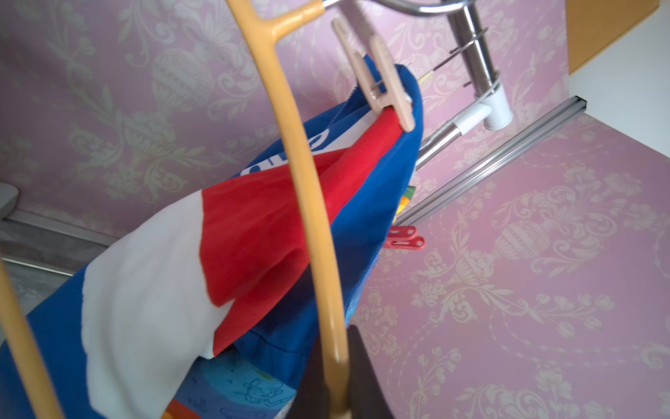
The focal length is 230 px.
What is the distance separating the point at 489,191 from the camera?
617 mm

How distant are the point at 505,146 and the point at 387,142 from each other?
60.9cm

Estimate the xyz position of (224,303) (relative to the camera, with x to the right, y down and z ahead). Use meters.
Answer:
(-0.056, 0.046, 0.118)

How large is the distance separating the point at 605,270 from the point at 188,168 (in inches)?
31.80

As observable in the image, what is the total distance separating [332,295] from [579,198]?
26.28 inches

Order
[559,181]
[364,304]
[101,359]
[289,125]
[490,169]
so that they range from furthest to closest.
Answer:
[364,304], [490,169], [559,181], [101,359], [289,125]

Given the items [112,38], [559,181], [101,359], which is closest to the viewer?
[101,359]

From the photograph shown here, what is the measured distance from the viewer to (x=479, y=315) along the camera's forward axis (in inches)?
20.64

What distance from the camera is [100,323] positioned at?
0.129m

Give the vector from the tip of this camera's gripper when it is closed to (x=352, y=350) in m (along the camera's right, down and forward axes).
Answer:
(0.005, -0.006, -0.018)

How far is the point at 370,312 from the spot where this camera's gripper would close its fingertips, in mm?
657

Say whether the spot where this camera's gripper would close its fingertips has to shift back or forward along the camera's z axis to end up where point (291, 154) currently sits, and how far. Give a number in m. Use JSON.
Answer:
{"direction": "back", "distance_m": 0.025}

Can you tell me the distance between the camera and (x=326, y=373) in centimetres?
6.8

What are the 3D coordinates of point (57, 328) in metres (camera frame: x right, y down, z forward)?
(-0.166, 0.068, 0.140)

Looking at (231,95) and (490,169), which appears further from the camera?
(490,169)

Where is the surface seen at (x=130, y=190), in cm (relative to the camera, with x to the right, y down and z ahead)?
(-41.2, -2.8, 47.1)

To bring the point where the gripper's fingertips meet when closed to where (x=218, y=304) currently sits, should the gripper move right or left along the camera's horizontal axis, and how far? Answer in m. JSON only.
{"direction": "left", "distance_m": 0.059}

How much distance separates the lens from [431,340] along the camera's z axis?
1.849 feet

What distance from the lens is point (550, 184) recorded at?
0.536 m

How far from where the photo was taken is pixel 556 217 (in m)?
0.506

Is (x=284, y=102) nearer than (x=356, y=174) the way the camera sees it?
Yes

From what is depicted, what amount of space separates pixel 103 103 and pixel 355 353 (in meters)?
0.510

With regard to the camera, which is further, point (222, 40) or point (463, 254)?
point (463, 254)

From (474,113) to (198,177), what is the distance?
496mm

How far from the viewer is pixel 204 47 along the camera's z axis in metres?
0.350

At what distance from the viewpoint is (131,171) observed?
44.7cm

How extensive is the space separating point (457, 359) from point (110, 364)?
0.603 metres
